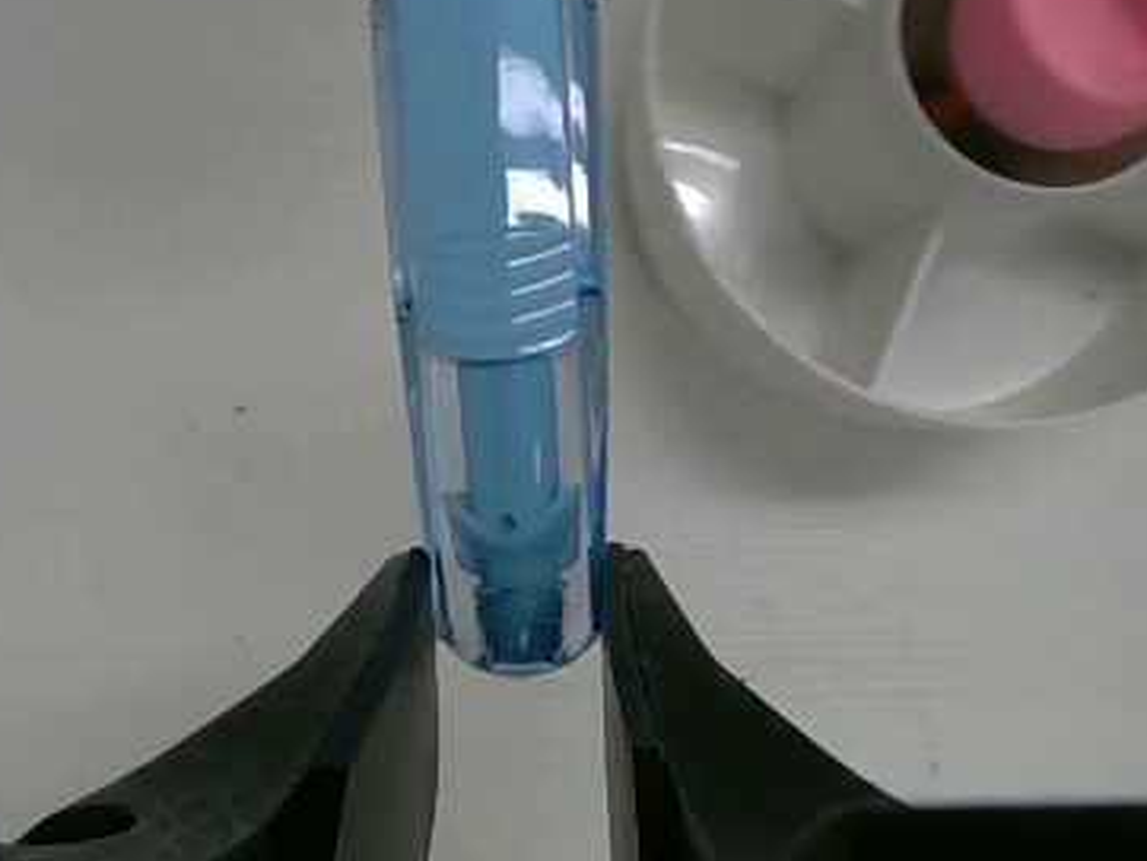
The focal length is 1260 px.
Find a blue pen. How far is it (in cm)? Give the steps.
Location: (487, 23)
Endpoints: (396, 313), (602, 303)
Apparent size = √((602 − 396)² + (313 − 303)²) = 206 px
Actual size ≈ 2.3 cm
Distance = focal length × actual size / apparent size = 1260 × 2.3 / 206 = 14.1 cm
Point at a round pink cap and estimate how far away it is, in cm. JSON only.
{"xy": [1110, 7], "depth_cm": 20.0}
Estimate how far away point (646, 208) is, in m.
0.31
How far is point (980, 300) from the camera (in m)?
0.34
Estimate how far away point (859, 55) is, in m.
0.26
